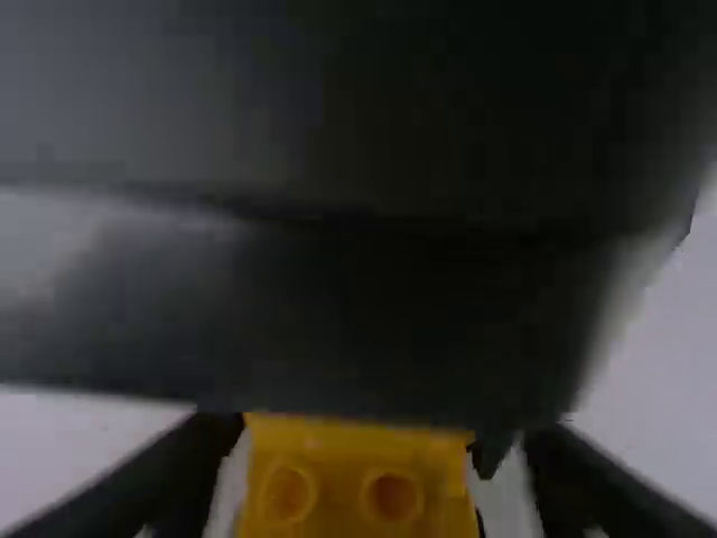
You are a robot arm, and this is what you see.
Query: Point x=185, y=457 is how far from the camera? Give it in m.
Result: 0.074 metres
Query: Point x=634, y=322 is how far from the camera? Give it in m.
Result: 0.130 metres
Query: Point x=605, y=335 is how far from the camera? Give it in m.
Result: 0.130 metres
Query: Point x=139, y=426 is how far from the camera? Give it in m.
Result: 0.133 metres
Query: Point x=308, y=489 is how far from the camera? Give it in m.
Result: 0.083 metres
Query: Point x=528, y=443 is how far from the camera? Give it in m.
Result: 0.088 metres
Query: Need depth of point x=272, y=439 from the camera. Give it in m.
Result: 0.089 metres
